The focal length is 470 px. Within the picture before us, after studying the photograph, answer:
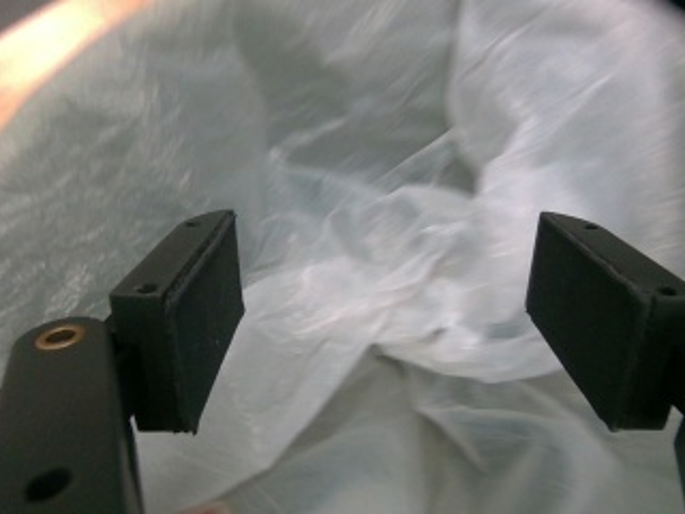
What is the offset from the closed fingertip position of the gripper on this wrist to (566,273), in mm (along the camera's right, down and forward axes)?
(38, 8, -13)

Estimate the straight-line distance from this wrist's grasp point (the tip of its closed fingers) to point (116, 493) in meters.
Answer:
0.073

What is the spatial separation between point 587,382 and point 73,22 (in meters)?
0.445

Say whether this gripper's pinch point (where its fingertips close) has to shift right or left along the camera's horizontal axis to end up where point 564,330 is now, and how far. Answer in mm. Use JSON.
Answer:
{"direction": "right", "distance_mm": 37}

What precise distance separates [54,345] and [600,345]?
9.1 centimetres

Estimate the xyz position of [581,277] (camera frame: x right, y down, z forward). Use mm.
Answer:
(47, 4, 89)

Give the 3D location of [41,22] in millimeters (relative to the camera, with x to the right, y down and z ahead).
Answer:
(-239, -186, 376)

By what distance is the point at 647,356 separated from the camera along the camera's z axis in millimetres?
73

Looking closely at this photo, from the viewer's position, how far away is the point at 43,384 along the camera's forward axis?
6.3 centimetres

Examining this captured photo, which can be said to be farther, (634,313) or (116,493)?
(634,313)

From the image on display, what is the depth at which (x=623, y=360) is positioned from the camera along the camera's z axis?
76 mm

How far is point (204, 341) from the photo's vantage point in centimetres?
8.8

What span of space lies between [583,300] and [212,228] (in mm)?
76

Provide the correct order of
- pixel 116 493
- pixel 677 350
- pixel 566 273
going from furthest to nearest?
pixel 566 273
pixel 677 350
pixel 116 493

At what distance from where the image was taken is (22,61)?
0.361m

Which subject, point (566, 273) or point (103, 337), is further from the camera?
point (566, 273)

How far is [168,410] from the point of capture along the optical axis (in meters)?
0.078

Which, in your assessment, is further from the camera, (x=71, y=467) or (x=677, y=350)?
(x=677, y=350)

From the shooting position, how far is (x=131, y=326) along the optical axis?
0.242 ft

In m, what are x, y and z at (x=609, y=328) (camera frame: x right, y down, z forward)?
(0.047, 0.013, 0.080)

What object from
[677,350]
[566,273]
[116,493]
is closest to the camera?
[116,493]

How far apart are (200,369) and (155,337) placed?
0.047 feet

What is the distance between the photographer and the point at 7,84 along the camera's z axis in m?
0.352

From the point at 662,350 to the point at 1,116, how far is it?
1.368ft

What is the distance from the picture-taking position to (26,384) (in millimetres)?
63
